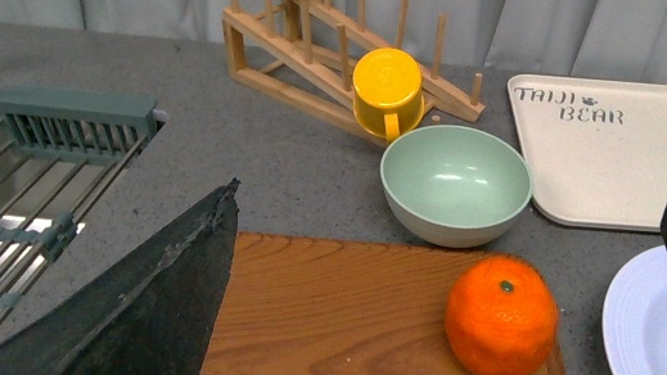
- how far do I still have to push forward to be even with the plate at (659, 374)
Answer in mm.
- 140 mm
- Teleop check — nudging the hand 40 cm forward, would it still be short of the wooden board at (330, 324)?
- No
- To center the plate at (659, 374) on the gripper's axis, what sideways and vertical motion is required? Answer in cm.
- 17.6 cm to the right, then 27.4 cm down
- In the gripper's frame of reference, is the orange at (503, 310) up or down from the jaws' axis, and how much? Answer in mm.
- 204 mm down
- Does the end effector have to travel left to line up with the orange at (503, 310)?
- No
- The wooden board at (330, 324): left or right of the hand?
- Left
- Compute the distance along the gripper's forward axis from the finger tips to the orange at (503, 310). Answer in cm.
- 14.0 cm
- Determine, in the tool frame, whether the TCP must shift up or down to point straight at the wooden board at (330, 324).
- Down
